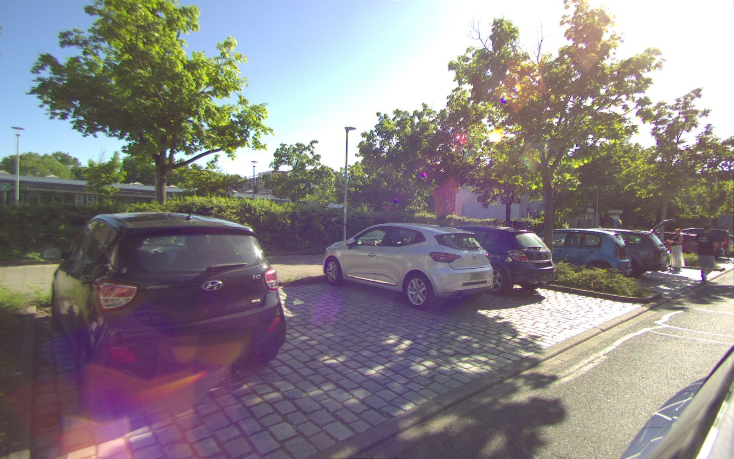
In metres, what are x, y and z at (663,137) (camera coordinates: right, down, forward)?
(12.95, -3.62, 16.32)

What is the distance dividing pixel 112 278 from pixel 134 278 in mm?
151

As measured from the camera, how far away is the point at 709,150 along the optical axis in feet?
52.6

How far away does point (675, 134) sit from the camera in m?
15.9

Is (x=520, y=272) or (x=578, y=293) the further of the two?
(x=578, y=293)

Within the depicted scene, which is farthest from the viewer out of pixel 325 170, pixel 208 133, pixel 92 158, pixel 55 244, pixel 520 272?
pixel 325 170

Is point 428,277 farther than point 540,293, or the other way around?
point 540,293

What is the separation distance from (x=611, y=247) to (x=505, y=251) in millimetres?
4479

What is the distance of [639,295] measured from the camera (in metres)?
8.23

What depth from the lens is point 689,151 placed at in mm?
16264

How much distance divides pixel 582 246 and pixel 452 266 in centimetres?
668

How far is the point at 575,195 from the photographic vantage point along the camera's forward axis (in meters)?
29.8

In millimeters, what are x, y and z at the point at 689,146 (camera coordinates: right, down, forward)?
(13715, -3161, 15891)

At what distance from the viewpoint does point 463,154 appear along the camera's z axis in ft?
63.0

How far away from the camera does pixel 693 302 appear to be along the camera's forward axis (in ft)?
27.3

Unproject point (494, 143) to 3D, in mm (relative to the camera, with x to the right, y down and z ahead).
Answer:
(4418, -2606, 12619)

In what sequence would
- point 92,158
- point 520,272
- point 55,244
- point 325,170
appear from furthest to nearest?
point 325,170 > point 92,158 > point 520,272 > point 55,244

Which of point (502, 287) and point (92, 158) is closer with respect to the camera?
point (502, 287)

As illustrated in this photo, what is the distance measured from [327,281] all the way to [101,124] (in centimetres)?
850

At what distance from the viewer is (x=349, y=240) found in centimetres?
801

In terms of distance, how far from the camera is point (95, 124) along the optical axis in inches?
429

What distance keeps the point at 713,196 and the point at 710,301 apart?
965 inches

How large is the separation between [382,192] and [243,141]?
1119 inches
